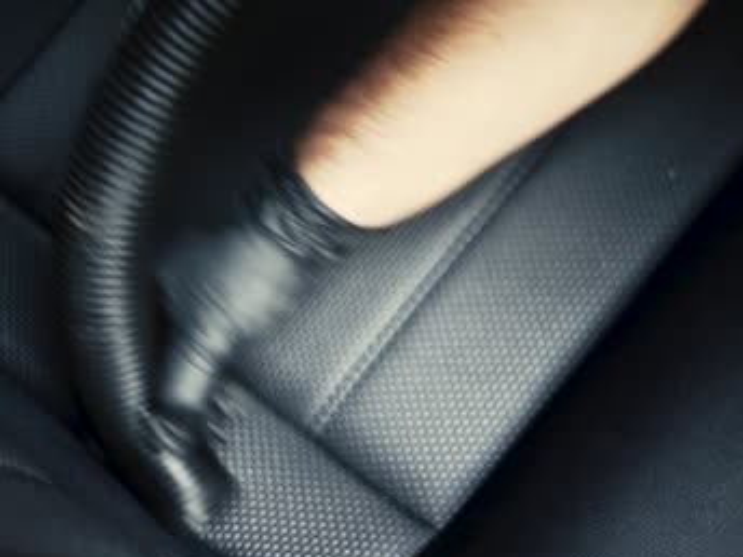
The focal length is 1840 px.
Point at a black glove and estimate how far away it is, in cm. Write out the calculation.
Location: (236, 309)
Endpoints: (184, 517), (296, 175)
Size in the image = √((296 - 184)² + (517 - 175)²) = 360 px
Actual size ≈ 20.0 cm
Distance = focal length × actual size / size in the image = 1840 × 20.0 / 360 = 102.2 cm
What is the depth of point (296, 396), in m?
1.122
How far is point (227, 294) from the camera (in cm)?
102.3
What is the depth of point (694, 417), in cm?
102.9
